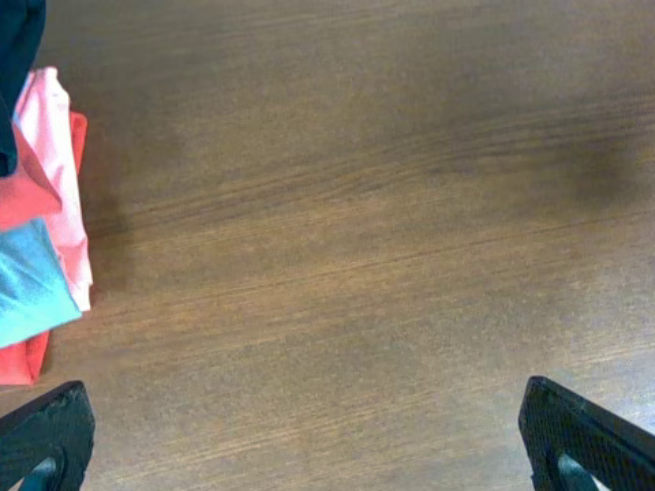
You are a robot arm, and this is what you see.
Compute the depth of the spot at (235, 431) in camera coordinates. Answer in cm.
The distance between the lens and the spot at (235, 431) is 30.5 cm.

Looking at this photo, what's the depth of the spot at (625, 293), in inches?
From where the picture was taken, the spot at (625, 293) is about 13.6 in away.

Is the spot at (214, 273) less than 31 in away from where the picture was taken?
yep

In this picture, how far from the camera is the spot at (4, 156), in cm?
The spot at (4, 156) lies at roughly 24.1 cm from the camera.

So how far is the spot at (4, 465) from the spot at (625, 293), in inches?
Straight-line distance, the spot at (4, 465) to the spot at (625, 293): 15.5 in.

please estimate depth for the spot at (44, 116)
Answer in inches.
In camera coordinates, the spot at (44, 116) has a depth of 13.3 in.

